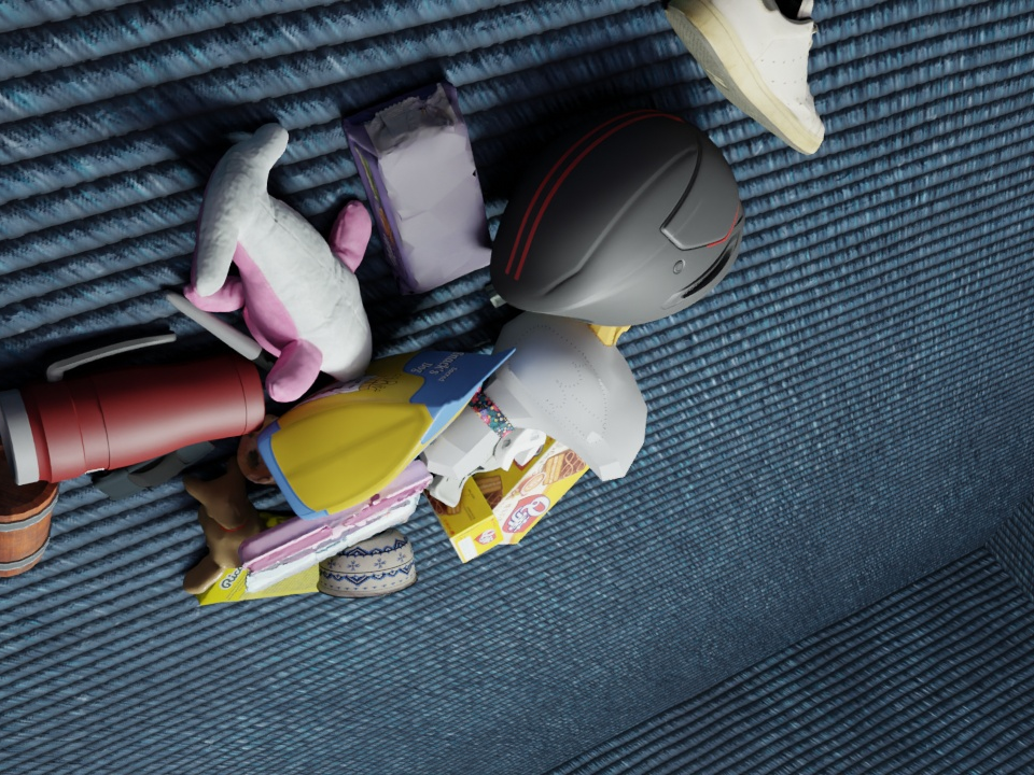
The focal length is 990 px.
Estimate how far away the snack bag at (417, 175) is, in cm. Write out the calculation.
Edges: (395, 98), (457, 279)
Actual size parallel to the image plane ≈ 16.1 cm
Apparent size = √((457 - 395)² + (279 - 98)²) = 191 px
Distance = focal length · actual size / apparent size = 990 · 16.1 / 191 = 83.5 cm
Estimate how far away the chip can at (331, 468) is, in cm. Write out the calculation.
Edges: (239, 453), (420, 450)
Actual size parallel to the image plane ≈ 19.4 cm
Apparent size = √((420 - 239)² + (453 - 450)²) = 181 px
Distance = focal length · actual size / apparent size = 990 · 19.4 / 181 = 106.1 cm
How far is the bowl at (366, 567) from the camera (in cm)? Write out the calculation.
Edges: (319, 590), (411, 546)
Actual size parallel to the image plane ≈ 11.8 cm
Apparent size = √((411 - 319)² + (590 - 546)²) = 102 px
Distance = focal length · actual size / apparent size = 990 · 11.8 / 102 = 114.5 cm
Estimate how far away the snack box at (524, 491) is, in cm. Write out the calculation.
Edges: (492, 511), (587, 466)
Actual size parallel to the image plane ≈ 13.7 cm
Apparent size = √((587 - 492)² + (511 - 466)²) = 105 px
Distance = focal length · actual size / apparent size = 990 · 13.7 / 105 = 129.2 cm
